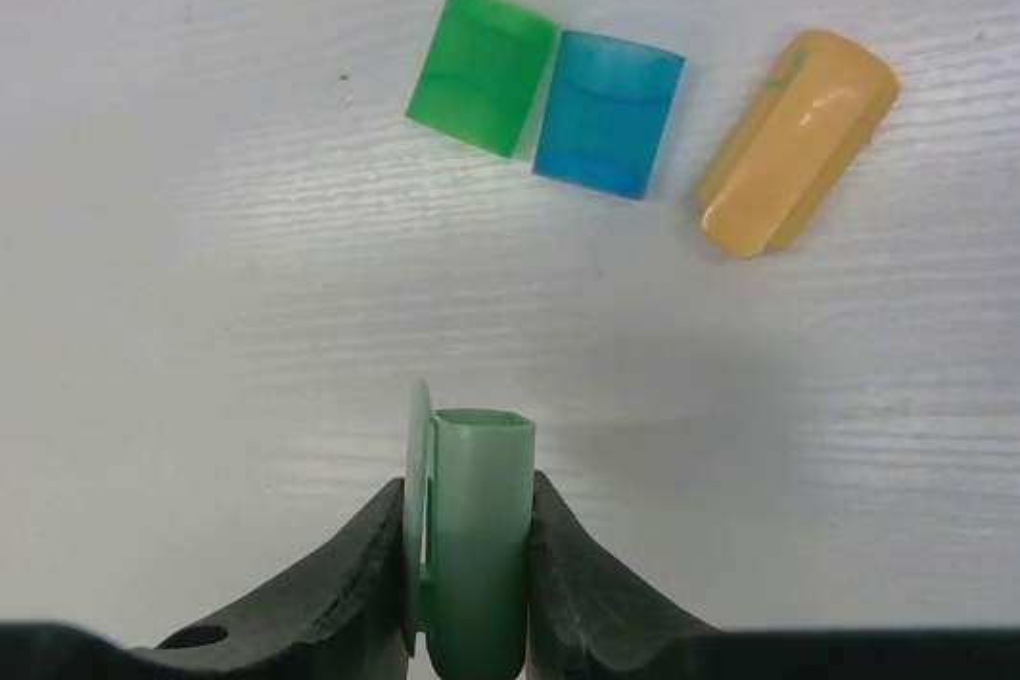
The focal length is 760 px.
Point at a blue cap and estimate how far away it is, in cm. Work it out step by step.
Location: (612, 87)
Edges: (588, 187), (624, 40)
Apparent size = √((624 - 588)² + (187 - 40)²) = 151 px
Actual size ≈ 3.0 cm
Distance from the camera = focal length × actual size / apparent size = 760 × 3.0 / 151 = 15.1 cm
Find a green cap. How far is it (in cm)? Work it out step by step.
Location: (493, 45)
Edges: (457, 137), (508, 1)
Apparent size = √((508 - 457)² + (137 - 1)²) = 145 px
Actual size ≈ 3.0 cm
Distance from the camera = focal length × actual size / apparent size = 760 × 3.0 / 145 = 15.7 cm
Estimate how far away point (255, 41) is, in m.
0.192
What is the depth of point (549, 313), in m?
0.185
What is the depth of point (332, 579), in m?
0.092
